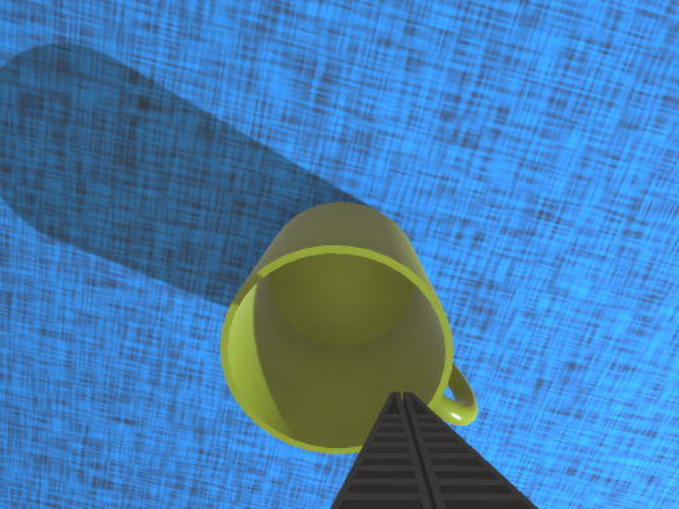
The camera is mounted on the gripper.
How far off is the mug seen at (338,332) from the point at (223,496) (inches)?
It comes to 6.0 in.
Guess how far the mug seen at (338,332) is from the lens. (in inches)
The camera is 10.4 in from the mug seen at (338,332).
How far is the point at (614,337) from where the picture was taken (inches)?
Roughly 10.4 in.
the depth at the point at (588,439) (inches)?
The camera is 11.2 in from the point at (588,439).
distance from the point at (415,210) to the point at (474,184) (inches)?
Best guess: 1.3 in.
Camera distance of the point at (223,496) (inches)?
The point at (223,496) sits about 12.1 in away.
